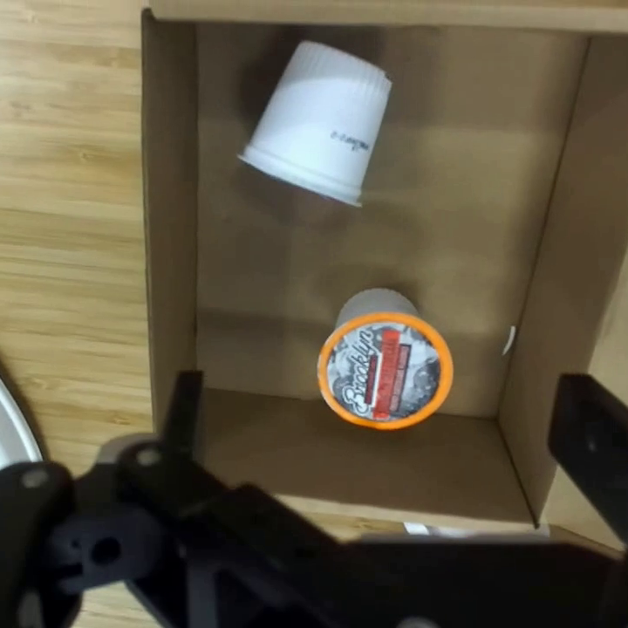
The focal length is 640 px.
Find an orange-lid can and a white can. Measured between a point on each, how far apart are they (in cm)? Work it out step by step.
Orange-lid can: pixel (385, 371), depth ~ 24.3 cm
White can: pixel (318, 126), depth ~ 20.8 cm
Gap in the image plane ~ 8.7 cm
Depth gap = 24.3 - 20.8 = 3.5 cm
Total distance = sqrt(gap in the image plane**2 + depth gap**2) = sqrt(8.7**2 + 3.5**2) = 9.4 cm
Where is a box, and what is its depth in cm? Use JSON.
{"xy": [586, 262], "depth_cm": 21.3}
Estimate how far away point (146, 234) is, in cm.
20.9
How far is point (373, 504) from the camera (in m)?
0.241
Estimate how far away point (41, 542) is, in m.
0.096
